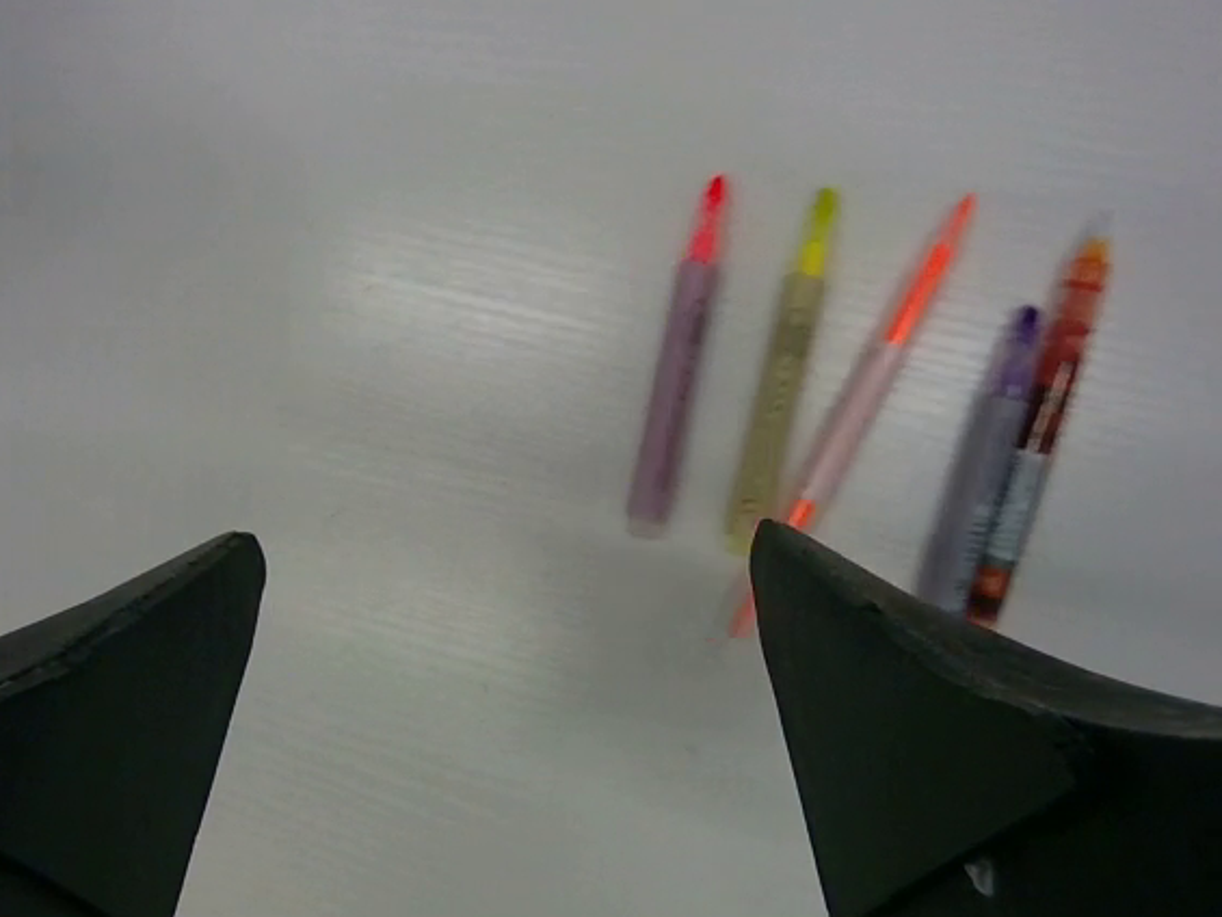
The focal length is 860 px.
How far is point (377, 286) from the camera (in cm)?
27.1
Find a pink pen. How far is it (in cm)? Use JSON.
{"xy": [695, 284], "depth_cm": 24.2}
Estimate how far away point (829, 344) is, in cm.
24.0
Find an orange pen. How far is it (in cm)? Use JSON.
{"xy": [868, 386], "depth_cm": 23.8}
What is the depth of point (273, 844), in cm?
29.0
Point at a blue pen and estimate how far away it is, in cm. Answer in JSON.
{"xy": [989, 446], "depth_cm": 22.5}
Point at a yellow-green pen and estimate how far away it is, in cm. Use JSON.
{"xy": [801, 295], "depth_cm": 23.5}
